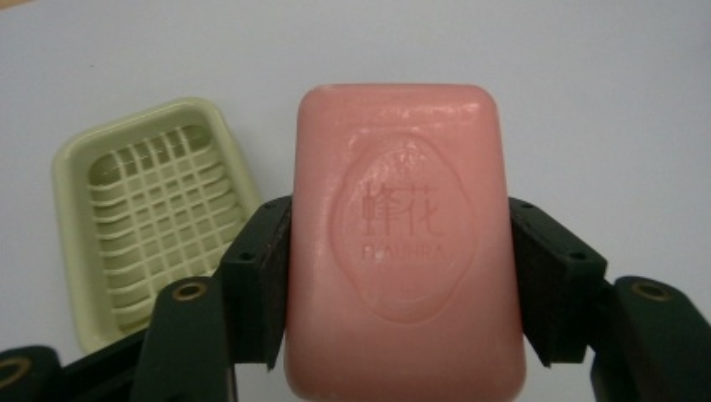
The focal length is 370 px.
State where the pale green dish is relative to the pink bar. The pale green dish is to the left of the pink bar.
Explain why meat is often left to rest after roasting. Resting lets the juices settle back into the meat so that fewer run out when it is cut.
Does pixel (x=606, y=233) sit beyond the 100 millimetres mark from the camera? yes
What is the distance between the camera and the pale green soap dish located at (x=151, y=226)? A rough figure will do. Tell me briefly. About 177 millimetres from the camera.
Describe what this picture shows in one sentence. A dark gripper holds a pink bar of soap over a white surface, with a pale green soap dish nearby.
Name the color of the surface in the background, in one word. White
